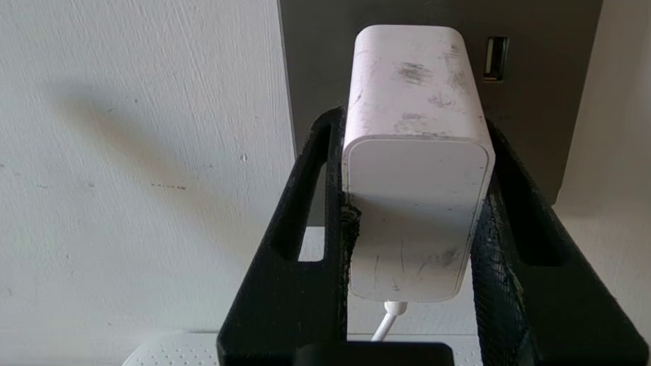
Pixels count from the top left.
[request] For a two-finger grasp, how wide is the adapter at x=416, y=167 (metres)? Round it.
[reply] Roughly 0.03 metres.
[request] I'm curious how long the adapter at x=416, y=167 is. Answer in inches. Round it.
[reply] Roughly 3 inches.
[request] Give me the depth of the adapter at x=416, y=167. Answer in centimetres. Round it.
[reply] Roughly 9 centimetres.
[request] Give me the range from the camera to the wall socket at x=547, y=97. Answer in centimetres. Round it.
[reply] Roughly 13 centimetres.
